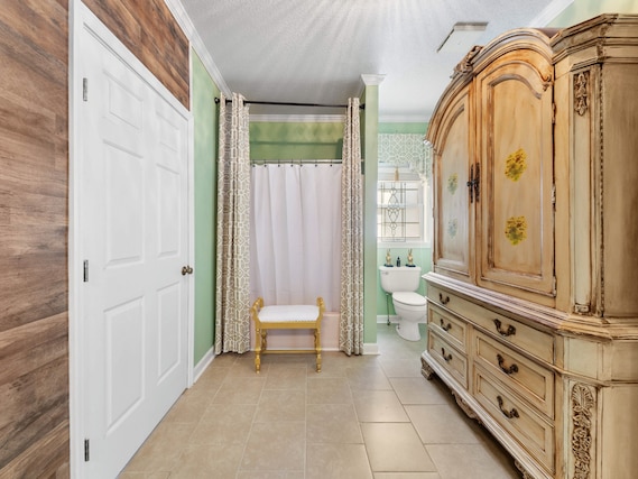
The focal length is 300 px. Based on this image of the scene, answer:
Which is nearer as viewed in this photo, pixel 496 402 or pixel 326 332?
pixel 496 402

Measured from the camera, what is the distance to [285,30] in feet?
7.04

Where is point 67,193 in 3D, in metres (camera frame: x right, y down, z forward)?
(-0.95, -0.17, 1.12)

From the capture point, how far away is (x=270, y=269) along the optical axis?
3.09 m

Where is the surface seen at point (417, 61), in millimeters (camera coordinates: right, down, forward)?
(843, -1525, 2577)

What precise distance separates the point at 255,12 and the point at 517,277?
2.22 m

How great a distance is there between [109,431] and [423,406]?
177 centimetres

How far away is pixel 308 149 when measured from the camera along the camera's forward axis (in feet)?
11.4

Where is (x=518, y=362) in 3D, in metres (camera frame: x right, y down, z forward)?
(0.90, 0.56, 1.37)

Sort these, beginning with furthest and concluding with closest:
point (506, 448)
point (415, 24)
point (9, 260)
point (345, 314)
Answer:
point (345, 314) → point (415, 24) → point (506, 448) → point (9, 260)

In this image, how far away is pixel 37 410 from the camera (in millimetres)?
989

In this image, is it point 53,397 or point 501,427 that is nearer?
point 53,397

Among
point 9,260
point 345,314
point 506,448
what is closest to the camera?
point 9,260

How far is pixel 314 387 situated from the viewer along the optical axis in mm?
2230

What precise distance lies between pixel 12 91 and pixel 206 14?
1.53 meters

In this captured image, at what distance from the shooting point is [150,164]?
65.9 inches

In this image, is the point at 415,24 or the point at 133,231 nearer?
the point at 133,231

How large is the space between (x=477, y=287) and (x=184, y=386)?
2.05 m

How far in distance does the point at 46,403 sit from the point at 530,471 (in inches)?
74.8

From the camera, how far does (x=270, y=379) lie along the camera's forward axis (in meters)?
2.34

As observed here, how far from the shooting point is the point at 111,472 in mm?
1331

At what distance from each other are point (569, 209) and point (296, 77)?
2.44m

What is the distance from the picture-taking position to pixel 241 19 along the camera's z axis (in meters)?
2.04
